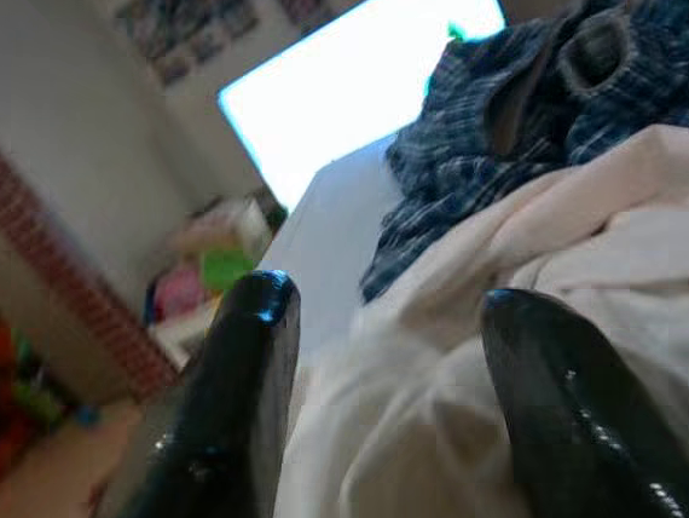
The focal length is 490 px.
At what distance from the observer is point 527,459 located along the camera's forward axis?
80 mm

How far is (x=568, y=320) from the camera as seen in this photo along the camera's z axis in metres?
0.076

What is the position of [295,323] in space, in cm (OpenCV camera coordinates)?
(-1.0, 1.3, 9.7)

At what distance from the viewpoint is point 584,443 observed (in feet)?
0.202

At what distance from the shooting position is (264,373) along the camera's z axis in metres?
0.069

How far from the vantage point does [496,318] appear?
95 mm

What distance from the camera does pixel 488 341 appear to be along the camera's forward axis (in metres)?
0.098

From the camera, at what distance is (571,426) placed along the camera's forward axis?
64 mm

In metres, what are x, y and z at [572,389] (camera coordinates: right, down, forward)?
(0.031, 0.018, 0.065)

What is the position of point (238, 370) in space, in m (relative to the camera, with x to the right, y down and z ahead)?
(-0.014, 0.015, 0.067)

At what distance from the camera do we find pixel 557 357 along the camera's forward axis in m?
0.070

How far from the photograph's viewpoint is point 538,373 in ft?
0.241
